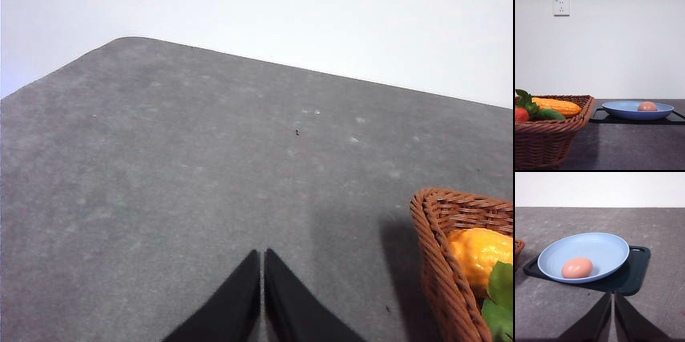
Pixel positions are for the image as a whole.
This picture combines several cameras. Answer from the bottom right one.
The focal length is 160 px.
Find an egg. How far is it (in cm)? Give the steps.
Position in the image: (577, 267)
Edge pixels: (562, 267), (592, 267)
Apparent span = 592 − 562 = 30 px
Physical span ≈ 5.5 cm
Depth = focal length × physical span ÷ apparent span = 160 × 5.5 ÷ 30 = 29.3 cm
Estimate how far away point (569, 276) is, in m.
0.28
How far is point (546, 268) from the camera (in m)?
0.33
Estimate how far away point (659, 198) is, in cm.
66.5
